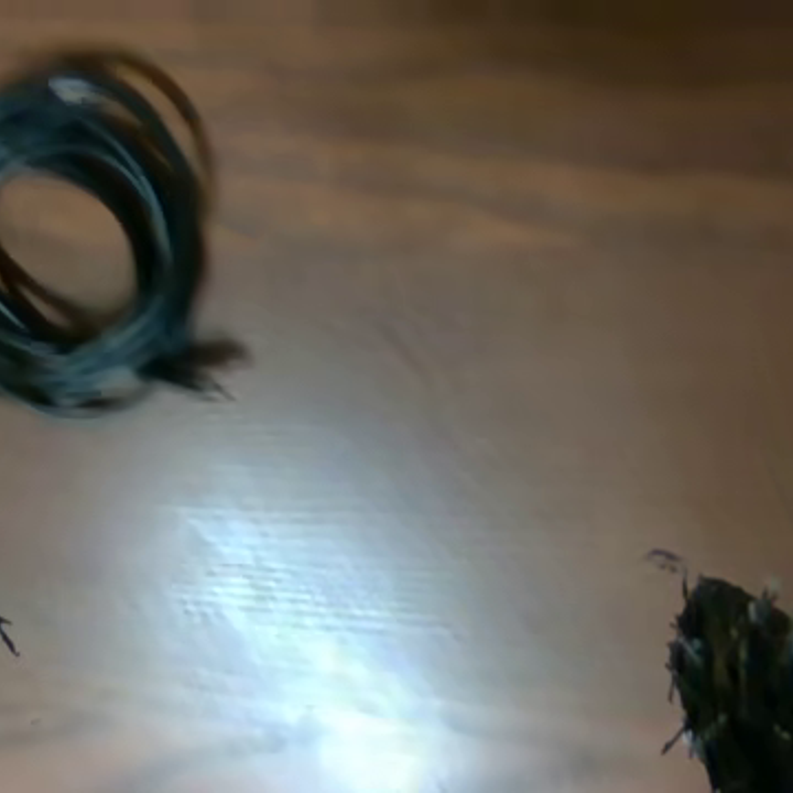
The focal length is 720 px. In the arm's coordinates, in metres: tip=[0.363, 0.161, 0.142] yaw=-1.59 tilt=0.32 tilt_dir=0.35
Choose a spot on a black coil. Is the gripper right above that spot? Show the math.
Black coil: pixel (64, 124)
Where the gripper would land: (360, 437)
Offset right in the image ≈ -0.098 m
Offset up in the image ≈ 0.104 m
Image right, in the arm's axes = (cos(yaw), sin(yaw)) = (cos(-1.59), sin(-1.59)) = (-0.019, -1.000)
Image up, in the arm's axes = (-sin(yaw), cos(yaw)) = (1.000, -0.019)
Move = offset right · image right + offset up · image up = -0.098 · (-0.019, -1.000) + 0.104 · (1.000, -0.019) = (0.106, 0.096) m
Target = tip + move = (0.363, 0.161) + (0.106, 0.096) = (0.469, 0.257) m
Distance to move = √(0.106² + 0.096²) = 0.143 m
Lined up (within 0.02 m)? 0.143 ≥ 0.02, so no
